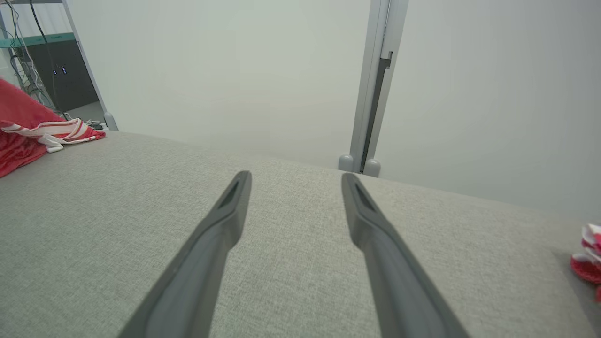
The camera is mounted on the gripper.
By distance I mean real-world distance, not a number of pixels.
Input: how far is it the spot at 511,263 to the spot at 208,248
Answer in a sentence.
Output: The segment joining the spot at 511,263 and the spot at 208,248 has a length of 0.269 m.
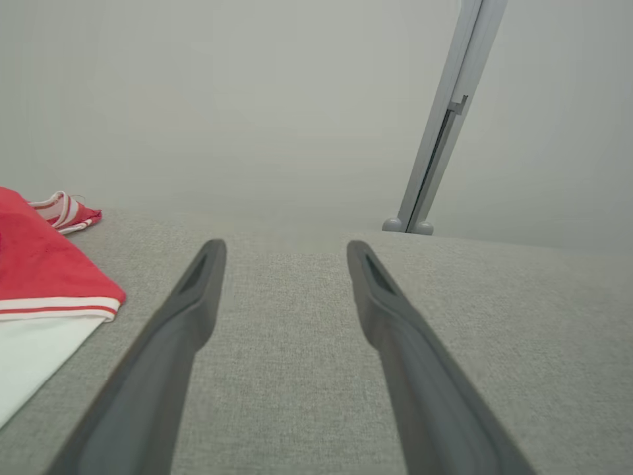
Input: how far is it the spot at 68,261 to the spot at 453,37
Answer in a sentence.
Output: The segment joining the spot at 68,261 and the spot at 453,37 has a length of 0.627 m.
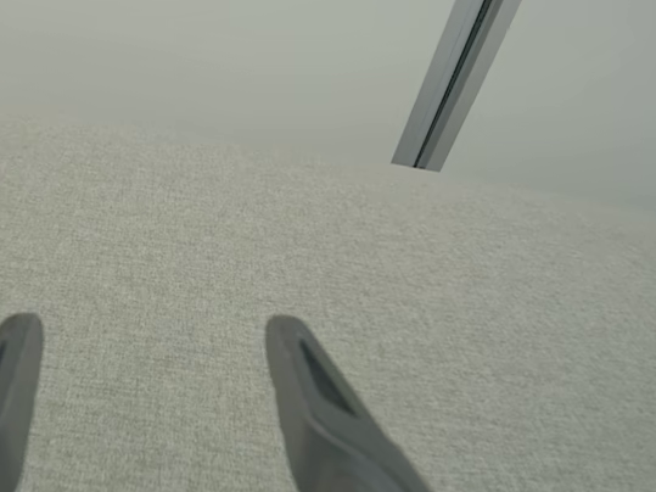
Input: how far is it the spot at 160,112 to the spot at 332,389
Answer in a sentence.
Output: The segment joining the spot at 160,112 and the spot at 332,389 has a length of 0.678 m.
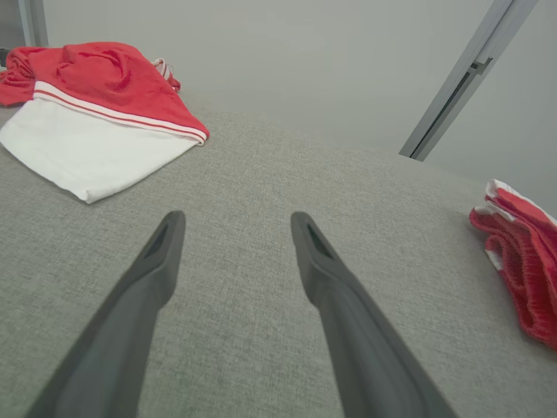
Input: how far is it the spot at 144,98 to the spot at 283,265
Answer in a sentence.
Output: The segment joining the spot at 144,98 and the spot at 283,265 has a length of 0.227 m.
